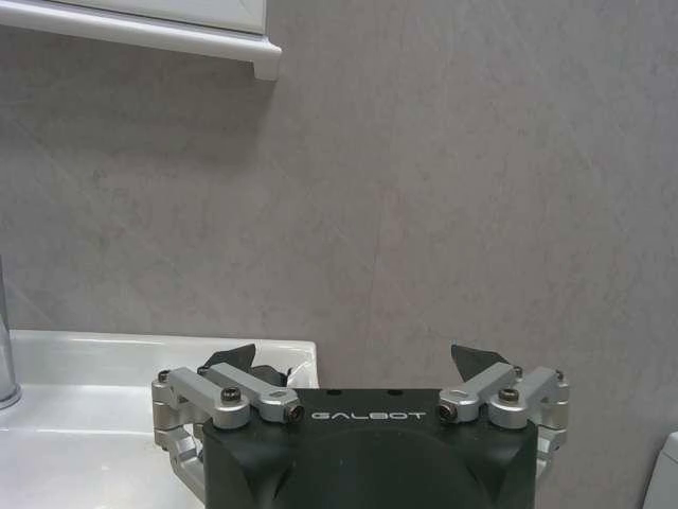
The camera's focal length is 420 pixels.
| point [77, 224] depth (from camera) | 0.538 meters |
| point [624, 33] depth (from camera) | 0.587 meters |
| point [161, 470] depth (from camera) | 0.457 meters |
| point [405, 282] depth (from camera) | 0.629 meters |
